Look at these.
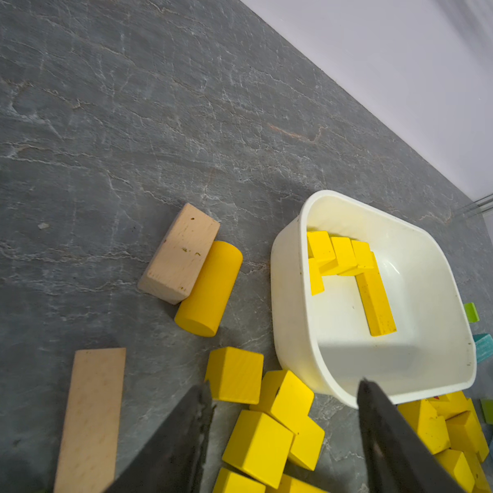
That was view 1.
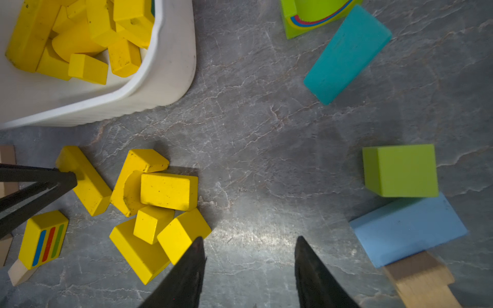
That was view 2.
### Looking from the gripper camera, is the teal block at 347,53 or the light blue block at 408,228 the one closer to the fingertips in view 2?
The light blue block.

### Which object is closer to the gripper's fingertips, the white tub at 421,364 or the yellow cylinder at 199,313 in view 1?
The yellow cylinder.

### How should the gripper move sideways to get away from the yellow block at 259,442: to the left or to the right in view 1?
Right.

